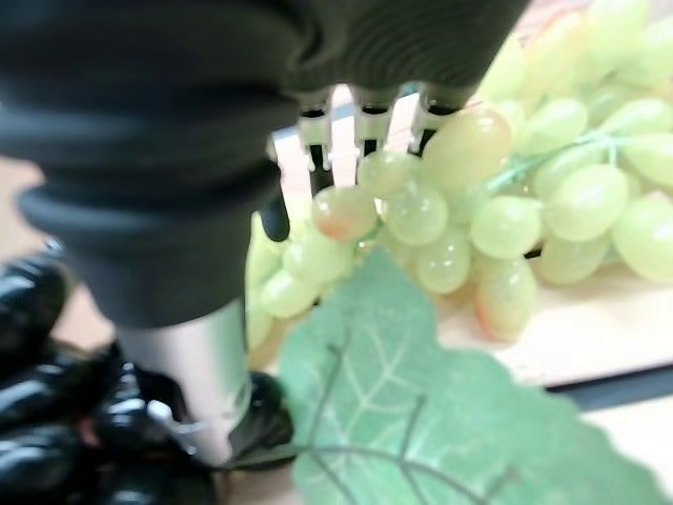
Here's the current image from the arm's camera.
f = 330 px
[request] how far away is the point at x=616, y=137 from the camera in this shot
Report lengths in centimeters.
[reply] 13
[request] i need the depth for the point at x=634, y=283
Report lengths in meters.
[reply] 0.13
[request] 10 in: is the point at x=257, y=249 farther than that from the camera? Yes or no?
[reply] no
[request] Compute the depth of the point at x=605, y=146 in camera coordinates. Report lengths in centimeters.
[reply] 13
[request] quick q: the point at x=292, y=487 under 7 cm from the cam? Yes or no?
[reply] no
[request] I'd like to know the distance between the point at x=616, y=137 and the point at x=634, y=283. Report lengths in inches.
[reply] 2
